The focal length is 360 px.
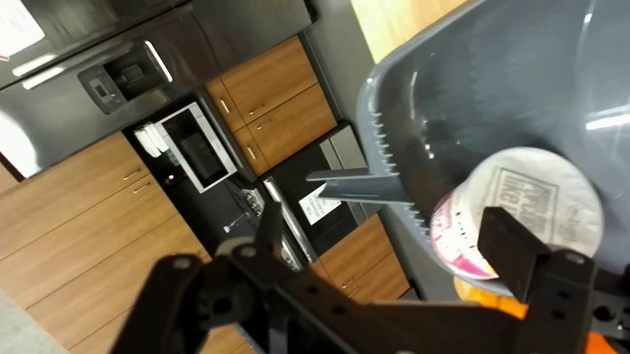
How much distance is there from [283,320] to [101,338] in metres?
2.60

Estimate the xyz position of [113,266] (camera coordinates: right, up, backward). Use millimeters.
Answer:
(-1183, -522, -2118)

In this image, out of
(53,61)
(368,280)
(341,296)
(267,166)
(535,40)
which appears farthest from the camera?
(368,280)

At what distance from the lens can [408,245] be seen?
8.266 feet

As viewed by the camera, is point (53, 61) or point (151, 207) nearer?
point (53, 61)

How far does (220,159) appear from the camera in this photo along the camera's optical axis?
2142 millimetres

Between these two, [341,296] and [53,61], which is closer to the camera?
[341,296]

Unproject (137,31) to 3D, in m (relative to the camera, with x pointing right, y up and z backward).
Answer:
(-0.819, 0.670, -1.660)

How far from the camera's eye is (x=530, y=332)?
76 mm

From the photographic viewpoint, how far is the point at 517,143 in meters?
0.27

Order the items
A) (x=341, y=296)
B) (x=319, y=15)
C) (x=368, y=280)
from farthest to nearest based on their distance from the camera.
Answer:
(x=368, y=280) → (x=319, y=15) → (x=341, y=296)

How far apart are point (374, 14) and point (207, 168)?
6.484 feet

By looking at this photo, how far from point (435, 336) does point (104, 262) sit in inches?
95.33

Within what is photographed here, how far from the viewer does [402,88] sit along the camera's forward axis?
282 millimetres

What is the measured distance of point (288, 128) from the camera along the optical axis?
7.019 ft

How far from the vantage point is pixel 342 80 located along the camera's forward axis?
2.08m

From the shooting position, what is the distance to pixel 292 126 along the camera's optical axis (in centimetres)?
214.9

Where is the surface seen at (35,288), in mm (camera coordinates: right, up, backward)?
(-1545, -618, -1997)

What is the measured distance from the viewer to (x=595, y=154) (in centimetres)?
22.5

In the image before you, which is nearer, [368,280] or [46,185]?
[46,185]

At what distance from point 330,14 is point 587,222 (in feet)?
6.02

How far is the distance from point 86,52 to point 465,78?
5.847ft

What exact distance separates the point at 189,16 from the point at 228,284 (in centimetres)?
191.2
